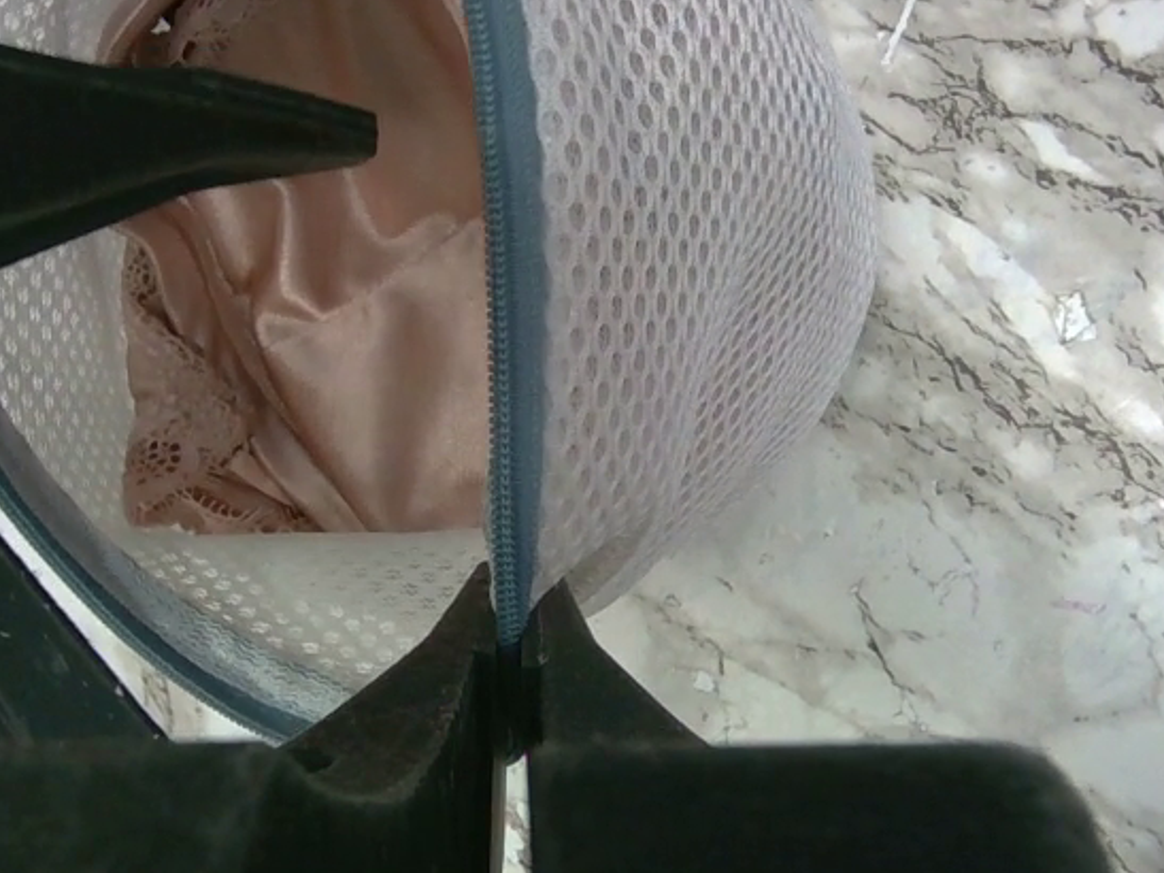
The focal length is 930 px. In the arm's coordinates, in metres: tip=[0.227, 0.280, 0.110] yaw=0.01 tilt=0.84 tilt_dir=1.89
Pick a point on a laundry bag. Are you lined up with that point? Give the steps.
Laundry bag: at (673, 269)
Spot straight below the gripper: (651, 505)
Gap right in the picture ≈ 0.028 m
Gap up in the picture ≈ 0.047 m
Picture right, in the arm's axes = (cos(yaw), sin(yaw)) = (cos(0.01), sin(0.01)) = (1.000, 0.010)
Picture up, in the arm's axes = (-sin(yaw), cos(yaw)) = (-0.010, 1.000)
Move = gap right · picture right + gap up · picture up = 0.028 · (1.000, 0.010) + 0.047 · (-0.010, 1.000) = (0.028, 0.047) m
Goal = tip + move = (0.227, 0.280) + (0.028, 0.047) = (0.255, 0.327) m
Length of the move = √(0.028² + 0.047²) = 0.055 m
Lined up (within 0.02 m)? 0.055 ≥ 0.02, so no
